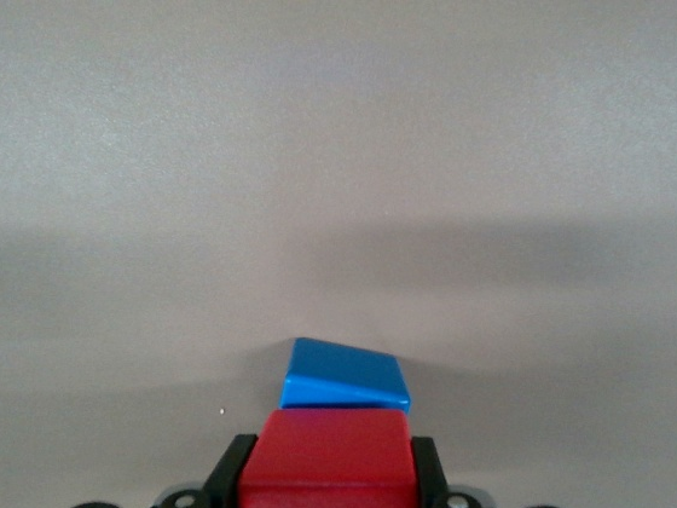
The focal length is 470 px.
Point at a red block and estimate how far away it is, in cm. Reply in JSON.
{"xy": [329, 498], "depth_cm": 12.5}
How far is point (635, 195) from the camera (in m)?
0.214
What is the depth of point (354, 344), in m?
0.221
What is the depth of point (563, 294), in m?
0.222
